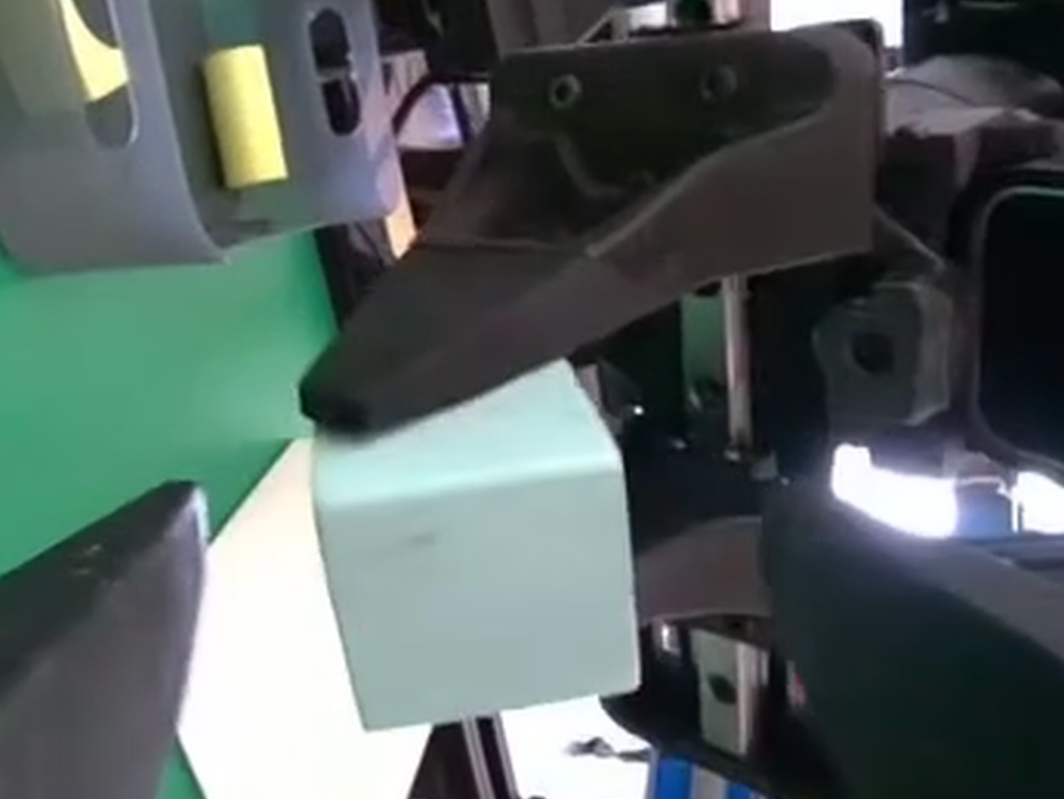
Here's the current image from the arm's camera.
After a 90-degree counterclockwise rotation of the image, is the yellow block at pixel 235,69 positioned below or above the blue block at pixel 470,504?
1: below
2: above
1
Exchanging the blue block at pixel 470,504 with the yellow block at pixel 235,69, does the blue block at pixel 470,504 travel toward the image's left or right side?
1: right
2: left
2
